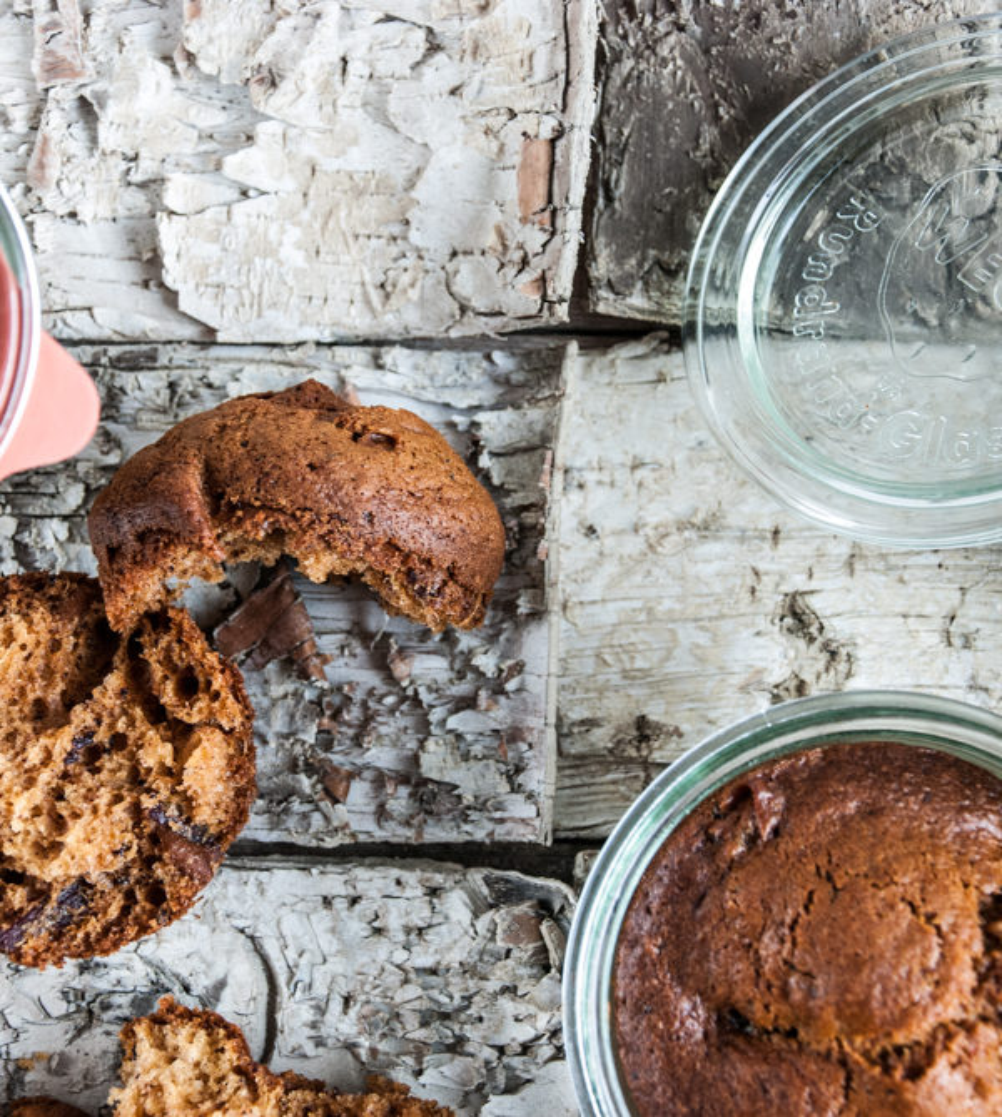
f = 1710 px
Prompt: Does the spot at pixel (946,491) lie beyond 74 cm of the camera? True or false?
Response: false

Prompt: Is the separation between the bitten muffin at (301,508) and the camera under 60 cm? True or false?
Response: true

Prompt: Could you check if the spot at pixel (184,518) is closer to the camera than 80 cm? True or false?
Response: true

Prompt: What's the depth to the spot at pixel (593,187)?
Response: 36.6 cm

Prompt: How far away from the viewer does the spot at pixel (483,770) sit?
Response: 36.8 cm

